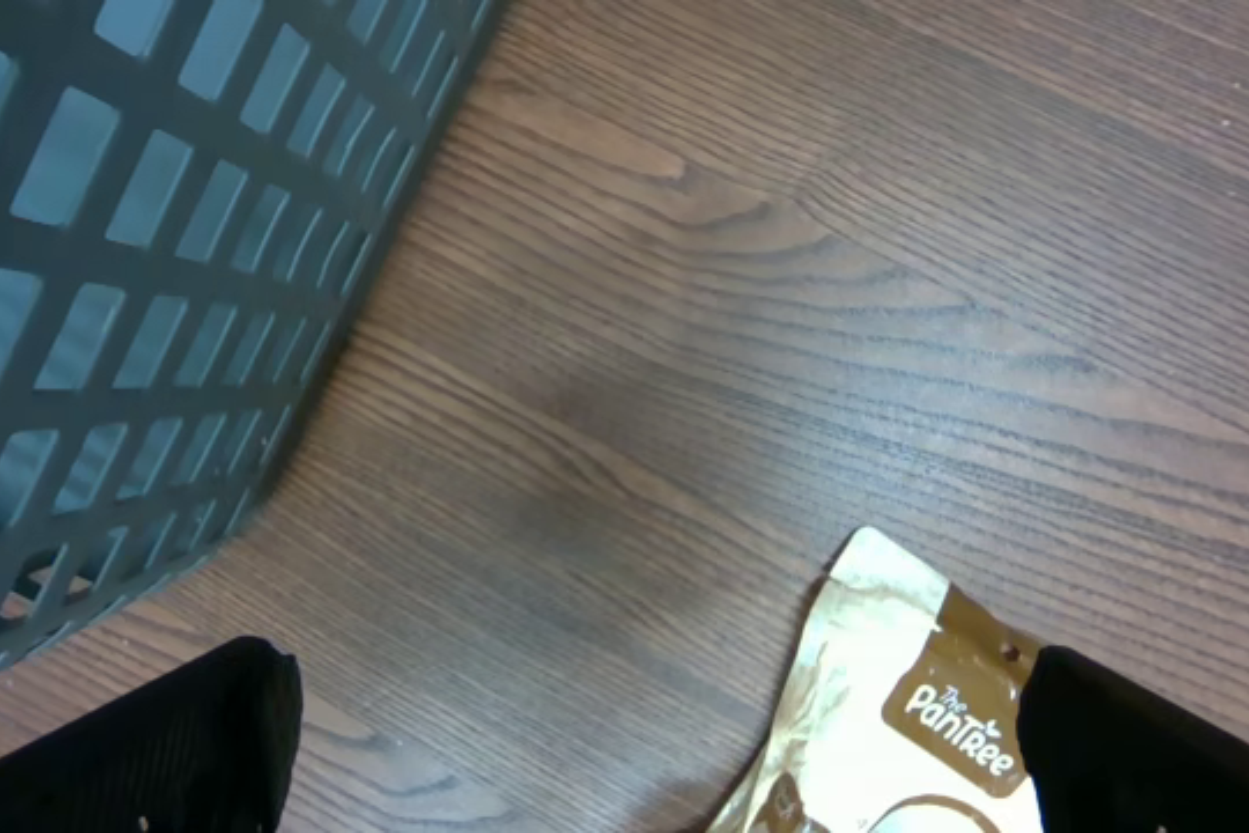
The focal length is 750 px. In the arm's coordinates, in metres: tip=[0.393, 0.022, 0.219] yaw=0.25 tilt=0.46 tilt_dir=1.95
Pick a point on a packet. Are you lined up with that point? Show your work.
Packet: pixel (887, 760)
Going straight down, the gripper lands at: (679, 499)
Offset right in the image ≈ 0.084 m
Offset up in the image ≈ -0.100 m
Image right, in the arm's axes = (cos(yaw), sin(yaw)) = (cos(0.25), sin(0.25)) = (0.969, 0.247)
Image up, in the arm's axes = (-sin(yaw), cos(yaw)) = (-0.247, 0.969)
Move = offset right · image right + offset up · image up = 0.084 · (0.969, 0.247) + (-0.100) · (-0.247, 0.969) = (0.106, -0.076) m
Target = tip + move = (0.393, 0.022) + (0.106, -0.076) = (0.499, -0.054) m
Length of the move = √(0.106² + (-0.076)²) = 0.130 m
Lined up (within 0.02 m)? 0.130 ≥ 0.02, so no
